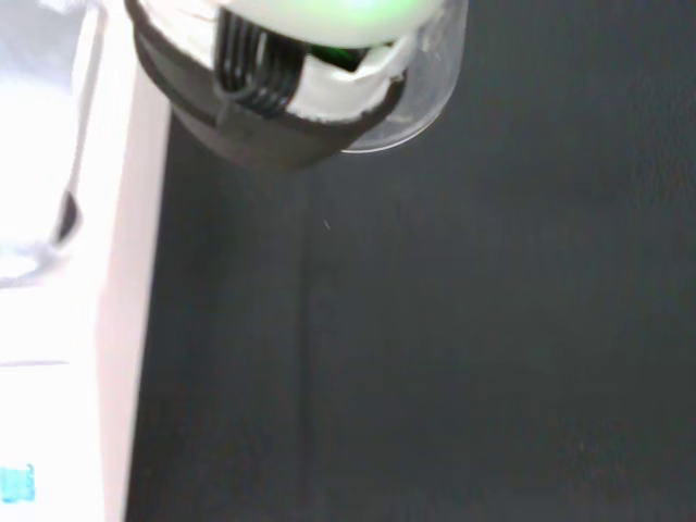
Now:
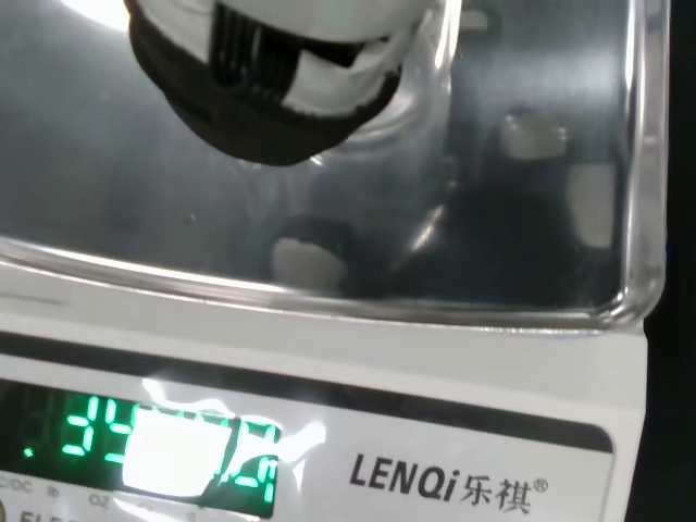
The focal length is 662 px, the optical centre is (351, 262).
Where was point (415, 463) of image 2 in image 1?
out of view
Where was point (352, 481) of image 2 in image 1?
out of view
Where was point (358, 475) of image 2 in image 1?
out of view
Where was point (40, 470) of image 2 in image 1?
out of view
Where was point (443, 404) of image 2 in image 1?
out of view
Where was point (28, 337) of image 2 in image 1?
out of view
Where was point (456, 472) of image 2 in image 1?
out of view
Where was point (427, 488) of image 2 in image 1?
out of view
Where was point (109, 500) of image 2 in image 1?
out of view
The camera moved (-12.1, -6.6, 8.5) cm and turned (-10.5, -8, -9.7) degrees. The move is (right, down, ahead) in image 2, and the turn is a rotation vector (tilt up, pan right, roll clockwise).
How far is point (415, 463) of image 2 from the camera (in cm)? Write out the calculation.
Match in image 1: out of view, so can't triangulate
Estimated depth: about 15.9 cm
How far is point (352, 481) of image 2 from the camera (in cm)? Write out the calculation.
Match in image 1: out of view, so can't triangulate
Estimated depth: about 16.2 cm
